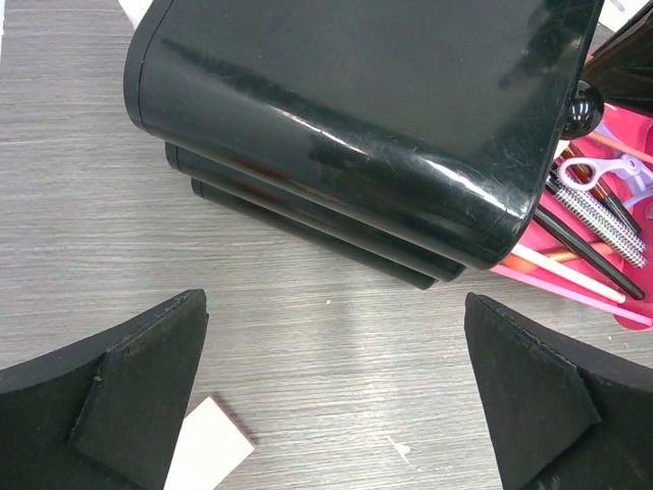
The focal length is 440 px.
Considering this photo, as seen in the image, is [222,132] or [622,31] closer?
[222,132]

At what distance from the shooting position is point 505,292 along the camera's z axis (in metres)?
0.362

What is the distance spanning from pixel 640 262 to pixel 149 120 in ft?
1.085

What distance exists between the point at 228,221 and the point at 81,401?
29.3 centimetres

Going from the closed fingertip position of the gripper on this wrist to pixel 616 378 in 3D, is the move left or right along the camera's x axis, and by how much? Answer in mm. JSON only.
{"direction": "right", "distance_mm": 46}

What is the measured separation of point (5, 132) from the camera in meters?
0.373

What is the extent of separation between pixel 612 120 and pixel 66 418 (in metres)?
0.390

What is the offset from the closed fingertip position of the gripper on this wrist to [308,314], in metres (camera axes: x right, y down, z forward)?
(-0.017, 0.037, 0.204)

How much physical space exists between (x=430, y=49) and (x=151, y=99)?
125 millimetres

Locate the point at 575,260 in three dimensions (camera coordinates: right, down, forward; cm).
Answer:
(17.9, 1.1, 30.9)

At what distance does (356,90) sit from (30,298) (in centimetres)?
31.1

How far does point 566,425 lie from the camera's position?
3.19 inches

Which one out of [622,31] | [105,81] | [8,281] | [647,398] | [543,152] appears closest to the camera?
[647,398]

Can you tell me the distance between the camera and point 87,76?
38.4 cm

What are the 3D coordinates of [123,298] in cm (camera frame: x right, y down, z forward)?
(-15.9, 4.2, 35.1)

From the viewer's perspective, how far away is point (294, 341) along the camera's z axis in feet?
1.147

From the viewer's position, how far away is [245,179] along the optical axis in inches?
10.10

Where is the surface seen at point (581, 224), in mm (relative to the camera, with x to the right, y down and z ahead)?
(186, -15, 313)

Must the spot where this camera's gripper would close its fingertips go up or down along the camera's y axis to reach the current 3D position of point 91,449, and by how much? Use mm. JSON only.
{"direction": "down", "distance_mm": 19}

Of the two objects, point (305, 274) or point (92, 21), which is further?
point (92, 21)

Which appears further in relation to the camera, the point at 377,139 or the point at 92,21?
the point at 92,21

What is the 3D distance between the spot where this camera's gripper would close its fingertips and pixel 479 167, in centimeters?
8.8

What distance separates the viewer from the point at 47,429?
0.070 m

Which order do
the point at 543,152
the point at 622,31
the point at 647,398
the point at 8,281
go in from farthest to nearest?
the point at 8,281
the point at 622,31
the point at 543,152
the point at 647,398

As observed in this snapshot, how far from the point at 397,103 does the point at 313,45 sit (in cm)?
4.5

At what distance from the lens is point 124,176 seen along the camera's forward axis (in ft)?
1.212

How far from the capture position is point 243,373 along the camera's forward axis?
1.128 ft
